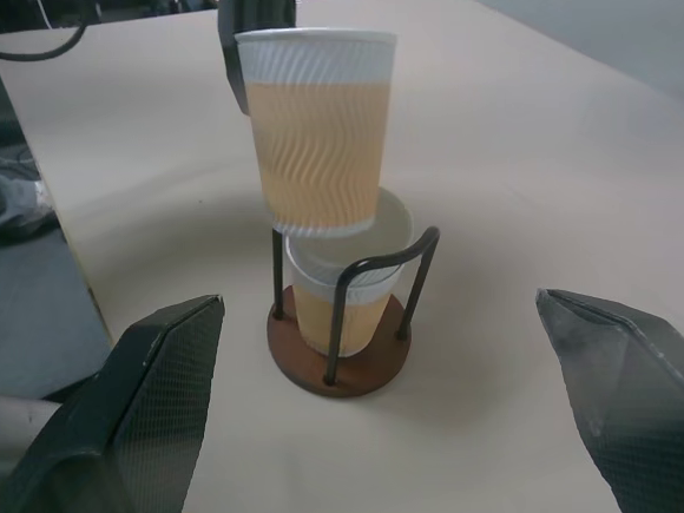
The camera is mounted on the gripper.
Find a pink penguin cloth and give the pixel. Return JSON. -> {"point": null}
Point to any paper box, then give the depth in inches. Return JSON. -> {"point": null, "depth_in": null}
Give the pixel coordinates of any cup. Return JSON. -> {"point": [363, 319]}
